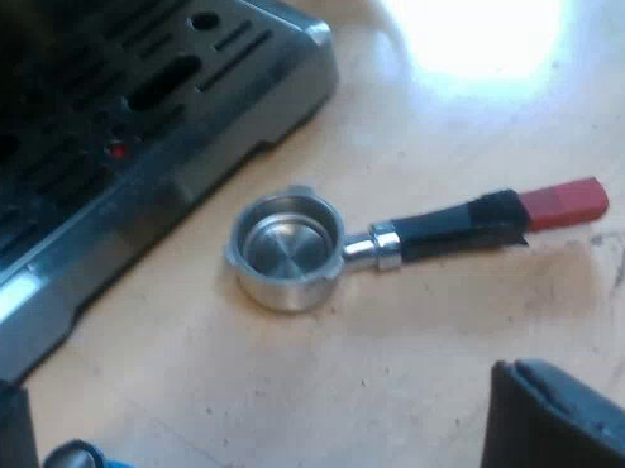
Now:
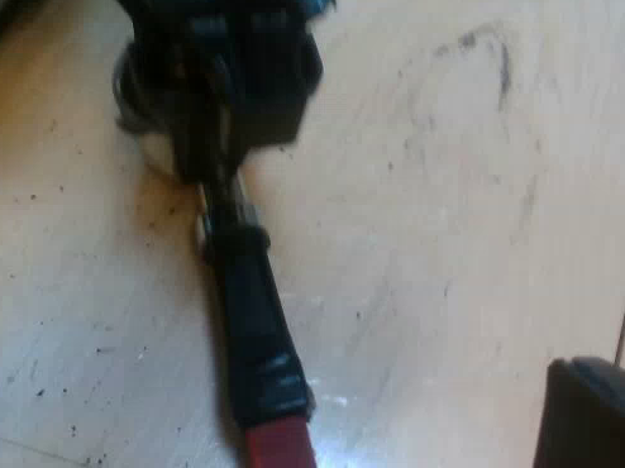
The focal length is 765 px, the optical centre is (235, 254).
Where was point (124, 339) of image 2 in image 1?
[275, 390]
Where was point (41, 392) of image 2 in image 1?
[208, 409]
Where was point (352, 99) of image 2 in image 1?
[490, 262]
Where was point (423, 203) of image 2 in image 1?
[530, 352]
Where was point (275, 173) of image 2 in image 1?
[416, 302]
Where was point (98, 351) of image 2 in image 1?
[256, 392]
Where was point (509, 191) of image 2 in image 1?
[604, 361]
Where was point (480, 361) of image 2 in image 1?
out of view
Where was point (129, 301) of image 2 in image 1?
[285, 364]
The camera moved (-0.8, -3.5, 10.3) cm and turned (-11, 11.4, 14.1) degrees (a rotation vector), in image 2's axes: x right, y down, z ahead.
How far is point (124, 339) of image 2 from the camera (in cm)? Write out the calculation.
Same point in image 1: (275, 390)
Lens distortion: small
Corrected for the turn = (275, 390) rotated by (11, -11.4, -14.1) degrees = (137, 248)
Disparity in y = 248 − 339 = -91 px
Pixels from centre = 248 − 254 = -6 px
Depth = (focal length × move down − pixels from centre × move ahead) / disparity = (765 × (-3.5) − (-6) × 10.3) / (-91) = (-2677.5 − (-61.8)) / (-91) = -2615.7 / (-91) = 28.7 cm
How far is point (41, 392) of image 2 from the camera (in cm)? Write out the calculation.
Same point in image 1: (208, 409)
Lens distortion: small
Corrected for the turn = (208, 409) rotated by (11, -11.4, -14.1) degrees = (77, 284)
Disparity in y = 284 − 392 = -108 px
Pixels from centre = 284 − 254 = 30 px
Depth = (focal length × move down − pixels from centre × move ahead) / disparity = (765 × (-3.5) − 30 × 10.3) / (-108) = (-2677.5 − 309) / (-108) = -2986.5 / (-108) = 27.7 cm
